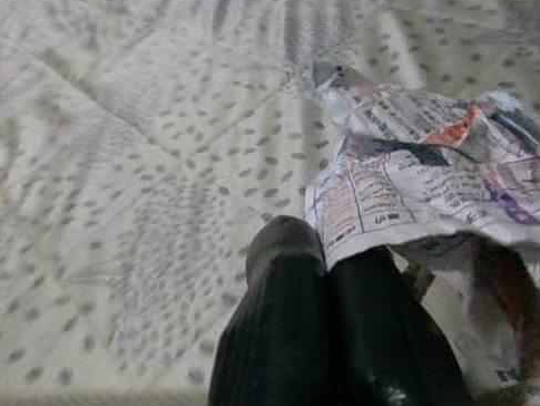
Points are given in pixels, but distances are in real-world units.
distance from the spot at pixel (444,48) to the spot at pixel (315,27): 10.2 cm
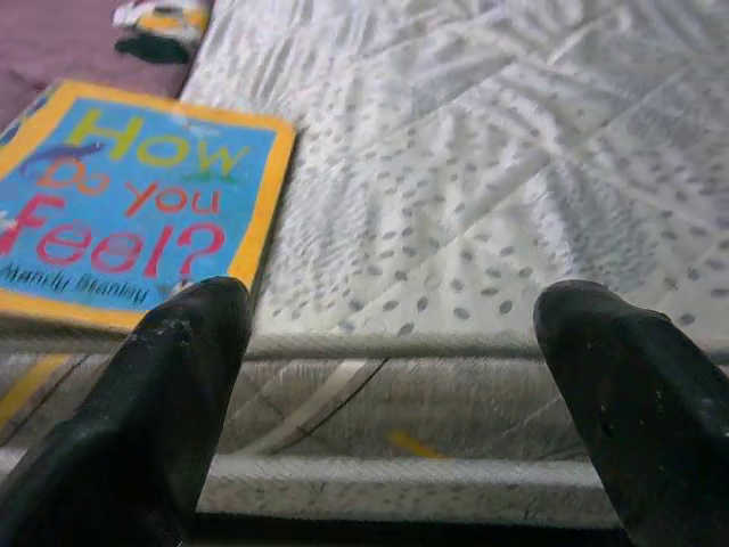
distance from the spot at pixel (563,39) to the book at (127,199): 37.8 cm
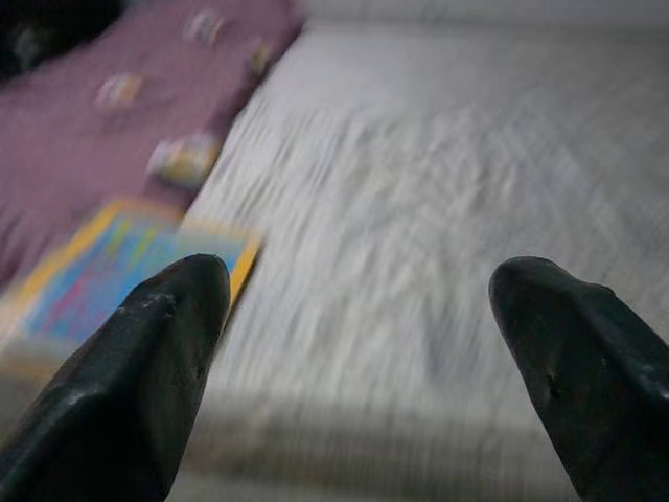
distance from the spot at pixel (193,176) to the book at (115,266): 19.0 cm
